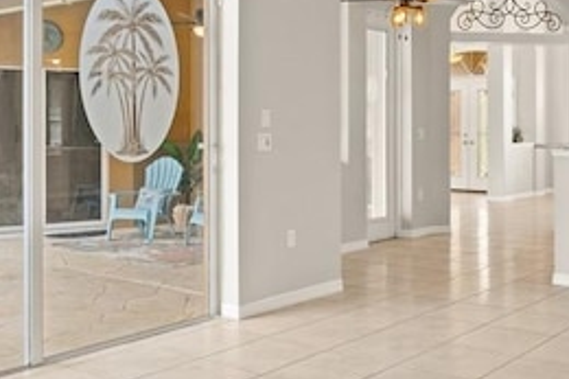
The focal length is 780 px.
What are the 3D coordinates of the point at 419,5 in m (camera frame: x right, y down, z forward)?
(1.29, -1.76, 7.28)

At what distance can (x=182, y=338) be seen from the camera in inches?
192

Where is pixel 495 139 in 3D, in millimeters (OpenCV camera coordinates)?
(3587, -845, 12919)

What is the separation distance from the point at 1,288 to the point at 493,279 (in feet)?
12.0

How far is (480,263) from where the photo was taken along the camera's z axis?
6.94 m

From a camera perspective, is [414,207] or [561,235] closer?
[561,235]

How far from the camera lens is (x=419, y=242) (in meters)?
8.37

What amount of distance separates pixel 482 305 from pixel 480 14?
5.53m

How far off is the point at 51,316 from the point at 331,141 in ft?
7.66

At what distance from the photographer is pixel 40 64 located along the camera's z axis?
427 centimetres

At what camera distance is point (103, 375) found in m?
4.21

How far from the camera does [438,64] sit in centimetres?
892

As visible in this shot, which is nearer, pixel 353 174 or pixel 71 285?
pixel 71 285

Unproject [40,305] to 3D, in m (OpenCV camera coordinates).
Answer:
(-1.24, 0.59, 4.38)

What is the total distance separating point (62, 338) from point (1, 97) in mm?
1354

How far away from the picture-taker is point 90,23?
178 inches

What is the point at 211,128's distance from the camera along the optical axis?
5.26 meters

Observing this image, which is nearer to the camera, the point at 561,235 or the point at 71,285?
the point at 71,285

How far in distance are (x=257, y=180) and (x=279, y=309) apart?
0.89 m

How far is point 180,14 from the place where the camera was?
5.05 metres

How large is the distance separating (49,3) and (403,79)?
5.12 metres

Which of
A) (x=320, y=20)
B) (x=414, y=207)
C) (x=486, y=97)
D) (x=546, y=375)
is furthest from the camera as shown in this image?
(x=486, y=97)

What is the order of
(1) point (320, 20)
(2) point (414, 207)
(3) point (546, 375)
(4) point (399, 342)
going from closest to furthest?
1. (3) point (546, 375)
2. (4) point (399, 342)
3. (1) point (320, 20)
4. (2) point (414, 207)
